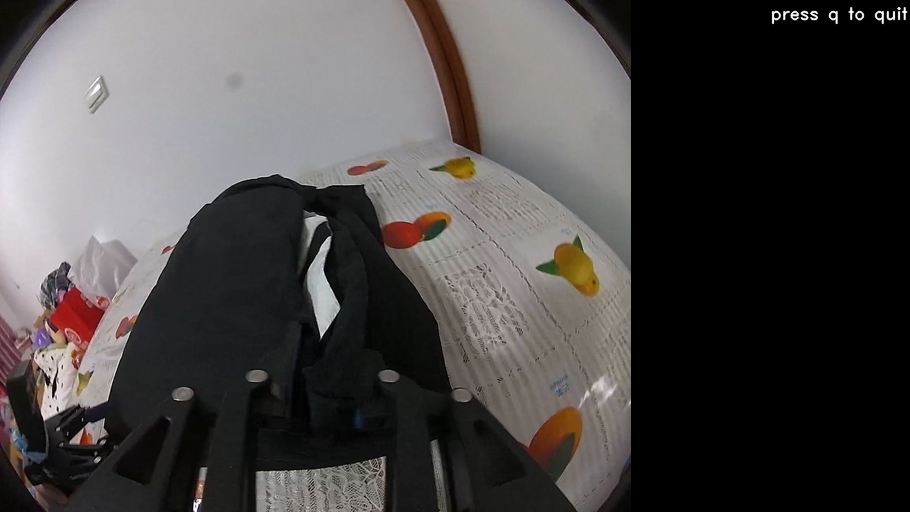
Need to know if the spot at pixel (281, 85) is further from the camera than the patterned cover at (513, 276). Yes.
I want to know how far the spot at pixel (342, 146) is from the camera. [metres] 0.488 m.
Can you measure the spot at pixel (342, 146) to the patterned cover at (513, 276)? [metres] 0.442 m.
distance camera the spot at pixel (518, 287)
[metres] 0.146 m.
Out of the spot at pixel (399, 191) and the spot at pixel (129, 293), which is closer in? The spot at pixel (399, 191).
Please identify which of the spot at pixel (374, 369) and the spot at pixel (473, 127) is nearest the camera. The spot at pixel (374, 369).
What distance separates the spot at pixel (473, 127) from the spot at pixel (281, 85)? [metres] 0.421 m.
